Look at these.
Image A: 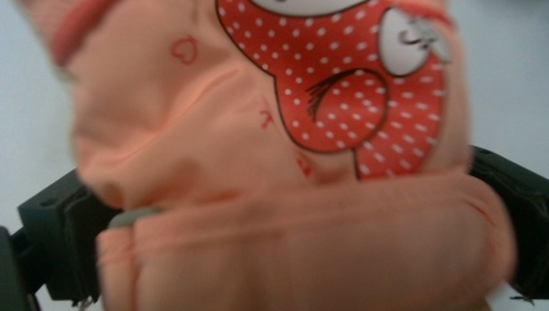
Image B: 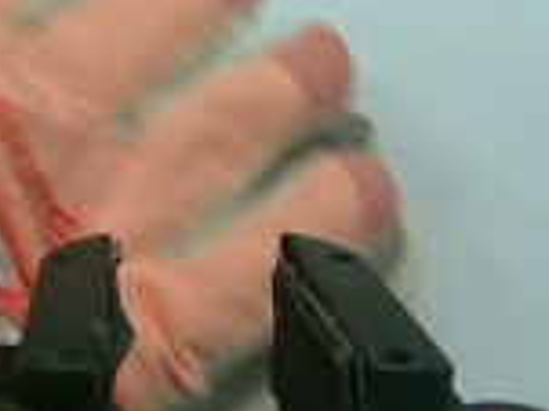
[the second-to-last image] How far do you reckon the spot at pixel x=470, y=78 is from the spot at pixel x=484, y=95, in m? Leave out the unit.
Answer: 0.011
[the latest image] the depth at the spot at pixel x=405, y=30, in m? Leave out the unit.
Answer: 0.293
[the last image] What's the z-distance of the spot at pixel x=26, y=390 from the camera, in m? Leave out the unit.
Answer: 0.071
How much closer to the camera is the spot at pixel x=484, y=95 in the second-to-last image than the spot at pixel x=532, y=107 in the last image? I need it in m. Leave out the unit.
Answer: 0.134
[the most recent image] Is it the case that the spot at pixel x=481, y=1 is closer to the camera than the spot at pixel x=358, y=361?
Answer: nope
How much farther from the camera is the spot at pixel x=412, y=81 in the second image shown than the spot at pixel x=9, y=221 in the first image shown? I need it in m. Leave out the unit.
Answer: 0.156
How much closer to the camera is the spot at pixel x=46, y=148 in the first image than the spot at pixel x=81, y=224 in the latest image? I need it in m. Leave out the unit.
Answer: 0.049
